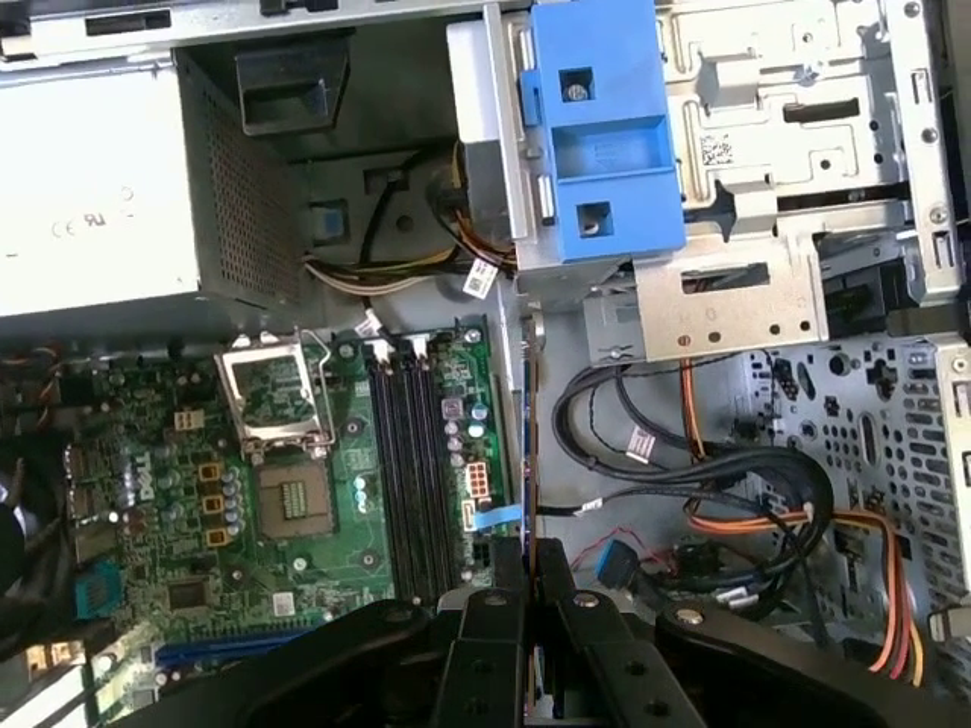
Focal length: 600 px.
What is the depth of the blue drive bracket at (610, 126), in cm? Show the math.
Actual span ≈ 3.9 cm
Endpoints: (546, 136), (667, 119)
Apparent span = √((667 − 546)² + (136 − 119)²) = 122 px
Distance = focal length × actual span ÷ apparent span = 600 × 3.9 ÷ 122 = 19.2 cm
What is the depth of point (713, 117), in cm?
19.6
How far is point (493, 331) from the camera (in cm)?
34.8
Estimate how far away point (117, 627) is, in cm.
33.6
